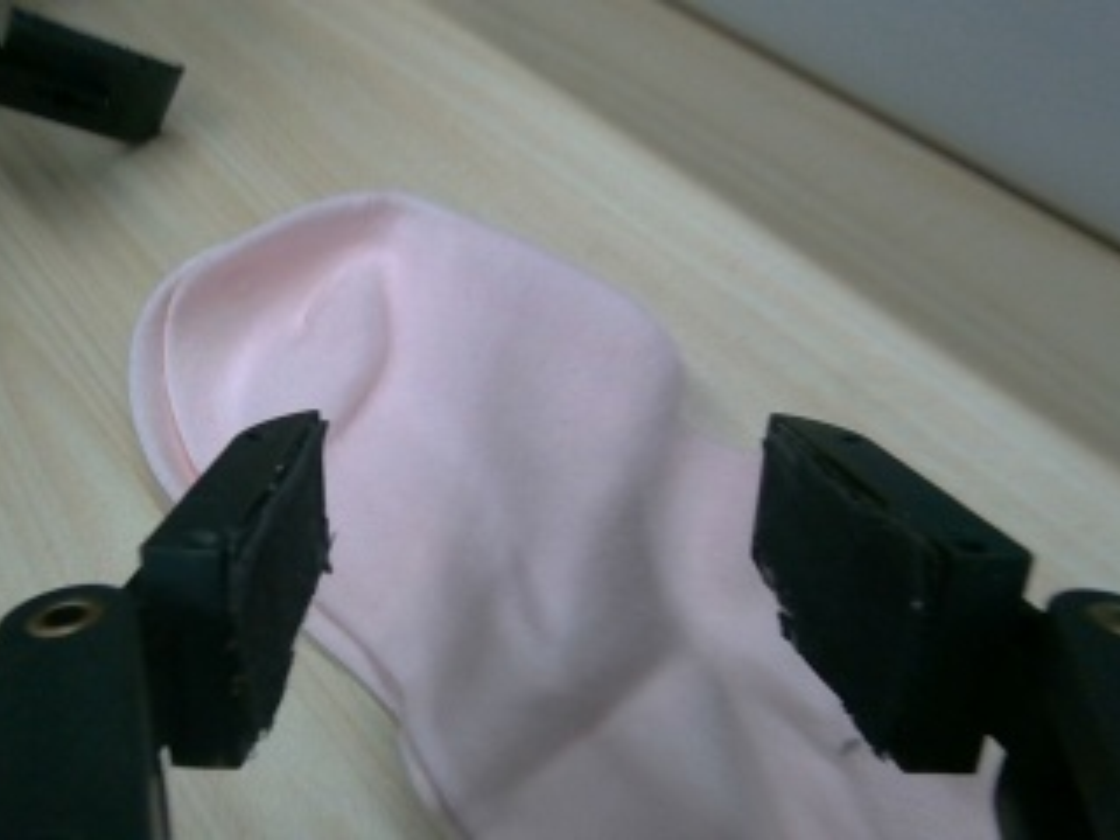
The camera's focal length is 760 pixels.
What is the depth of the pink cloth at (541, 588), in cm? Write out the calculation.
Actual size ≈ 8.0 cm
Edges: (395, 712), (714, 444)
Size in the image = √((714 − 395)² + (712 − 444)²) = 417 px
Distance from the camera = focal length × actual size ÷ size in the image = 760 × 8.0 ÷ 417 = 14.6 cm
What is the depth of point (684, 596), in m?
0.140
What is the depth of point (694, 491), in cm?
14.8
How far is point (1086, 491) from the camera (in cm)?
13.9
